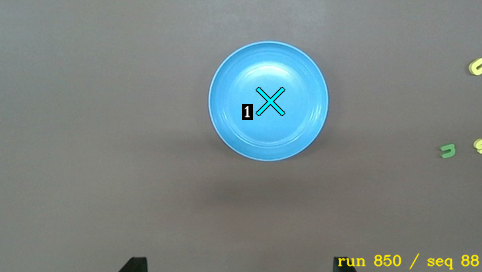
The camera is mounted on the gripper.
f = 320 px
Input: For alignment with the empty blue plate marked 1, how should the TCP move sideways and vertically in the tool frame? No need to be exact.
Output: Shift 25 mm to the right and 102 mm up.
